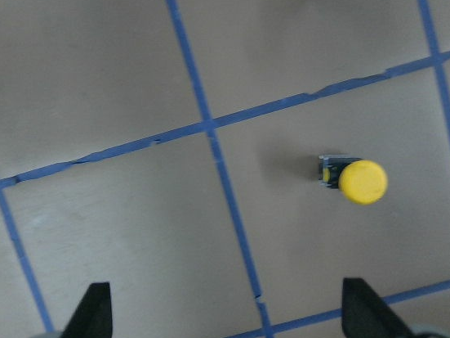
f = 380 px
Does the end effector need a leftward or rightward shift to align with the cap at pixel column 363, row 183?
=> right
How far in front of the tool tip does the cap at pixel column 363, row 183 sit along the tool axis, ignoring sideways offset, in centimeters? Roughly is fine. Say it as you would aloud.
=> sixteen centimetres
How should the TCP move vertically in its camera image, up or down, to point straight at the cap at pixel column 363, row 183?
=> up
